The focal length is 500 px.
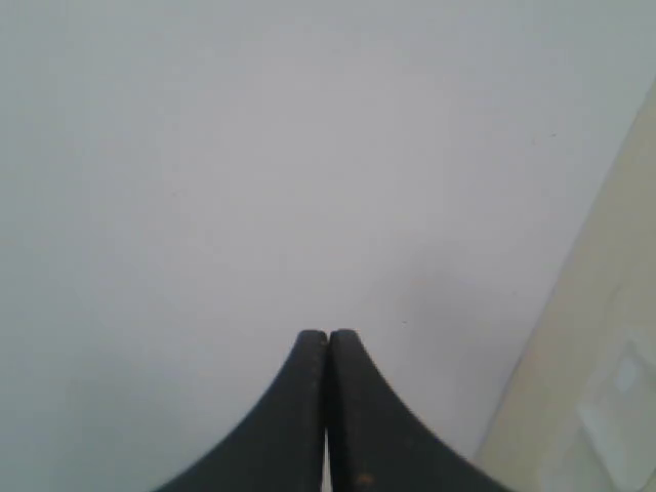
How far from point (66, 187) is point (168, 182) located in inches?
5.68

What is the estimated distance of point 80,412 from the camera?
0.800 metres

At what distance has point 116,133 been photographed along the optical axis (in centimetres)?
66.4

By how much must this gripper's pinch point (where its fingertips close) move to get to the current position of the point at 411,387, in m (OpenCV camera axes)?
(0.125, 0.204, 0.621)

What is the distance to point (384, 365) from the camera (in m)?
0.734

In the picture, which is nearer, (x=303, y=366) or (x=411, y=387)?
(x=303, y=366)

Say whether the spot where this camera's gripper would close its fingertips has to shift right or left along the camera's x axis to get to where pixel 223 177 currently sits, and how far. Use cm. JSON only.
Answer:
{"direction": "left", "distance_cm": 13.5}

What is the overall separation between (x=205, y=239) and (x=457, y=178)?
348 mm

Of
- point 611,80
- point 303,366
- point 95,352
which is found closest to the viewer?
point 303,366

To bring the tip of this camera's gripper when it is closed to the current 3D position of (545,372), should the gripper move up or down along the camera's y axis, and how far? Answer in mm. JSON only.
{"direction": "down", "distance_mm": 143}

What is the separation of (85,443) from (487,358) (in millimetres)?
641

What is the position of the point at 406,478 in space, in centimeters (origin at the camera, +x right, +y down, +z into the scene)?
(1.0, 3.1, 6.4)

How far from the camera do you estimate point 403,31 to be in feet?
1.957

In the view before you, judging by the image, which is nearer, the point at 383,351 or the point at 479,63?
the point at 479,63

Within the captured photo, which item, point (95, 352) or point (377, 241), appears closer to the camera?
point (377, 241)

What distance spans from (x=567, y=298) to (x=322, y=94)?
0.387 metres

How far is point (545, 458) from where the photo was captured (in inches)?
21.55

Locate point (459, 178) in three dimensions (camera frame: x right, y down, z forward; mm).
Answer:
(170, -61, 644)

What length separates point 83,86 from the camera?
0.650 metres

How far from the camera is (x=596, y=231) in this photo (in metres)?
0.600

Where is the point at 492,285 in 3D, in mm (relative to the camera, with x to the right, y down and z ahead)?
(224, 79, 684)

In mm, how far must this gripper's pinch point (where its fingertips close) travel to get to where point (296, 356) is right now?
22

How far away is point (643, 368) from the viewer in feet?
1.422

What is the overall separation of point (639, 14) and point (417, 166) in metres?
0.295

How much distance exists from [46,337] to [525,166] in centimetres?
72.2

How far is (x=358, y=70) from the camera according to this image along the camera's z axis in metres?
0.614

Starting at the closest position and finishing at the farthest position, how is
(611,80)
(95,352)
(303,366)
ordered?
1. (303,366)
2. (611,80)
3. (95,352)
